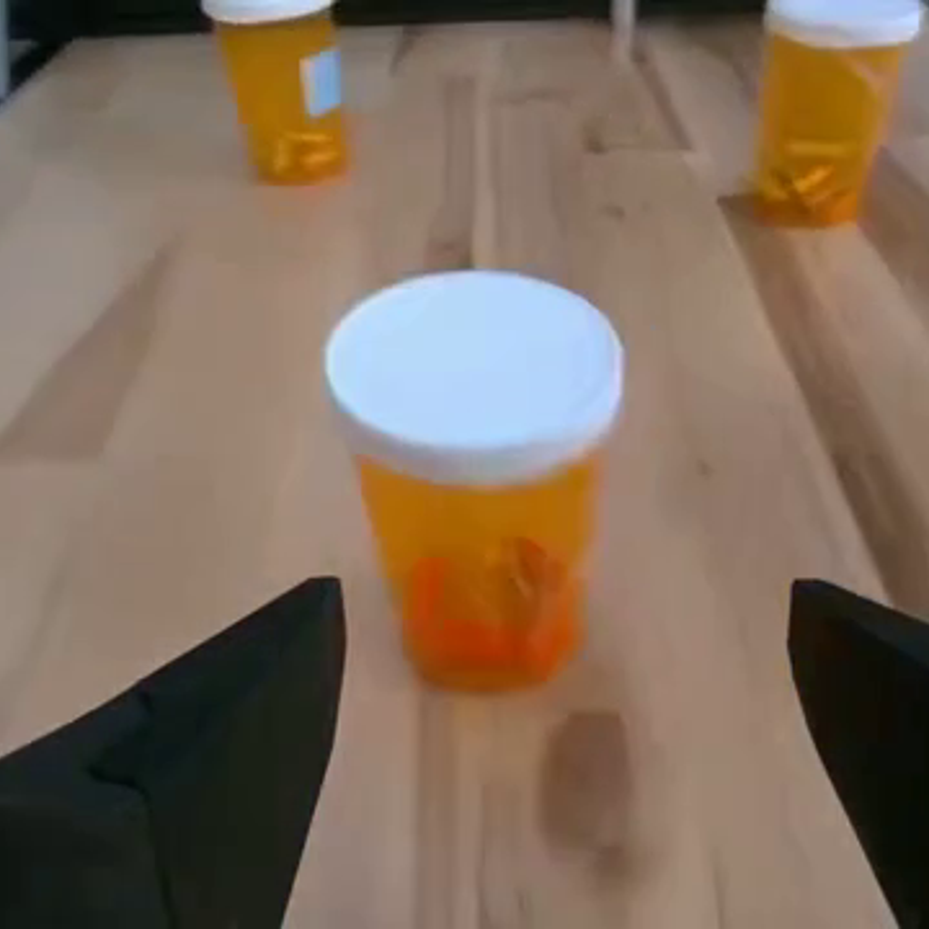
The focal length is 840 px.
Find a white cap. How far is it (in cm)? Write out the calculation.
Position in the image: (470, 357)
Endpoints: (329, 378), (620, 378)
Size in the image = 620 - 329 = 291 px
True size ≈ 4.3 cm
Distance = focal length × true size / size in the image = 840 × 4.3 / 291 = 12.4 cm
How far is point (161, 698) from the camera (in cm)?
7.3
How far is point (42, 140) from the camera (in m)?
0.360
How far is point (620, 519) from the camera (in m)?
0.190
